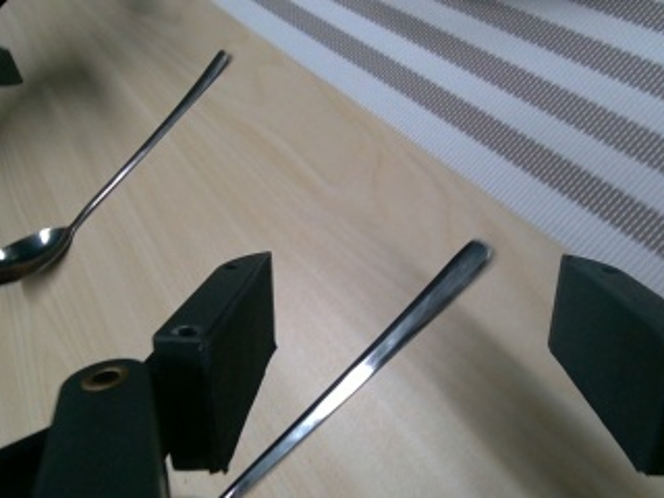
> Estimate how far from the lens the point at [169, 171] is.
25.0 cm
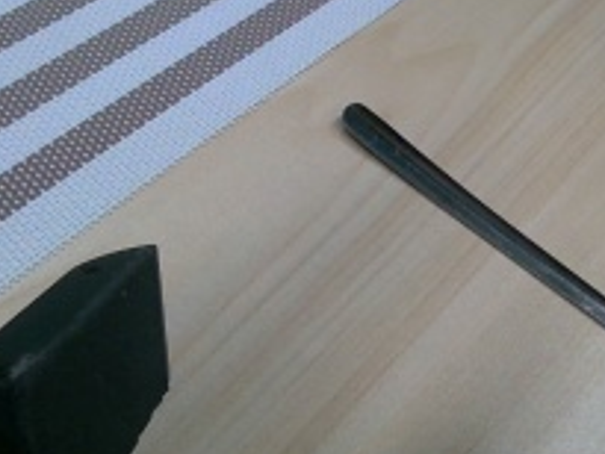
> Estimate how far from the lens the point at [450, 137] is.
17.9 cm
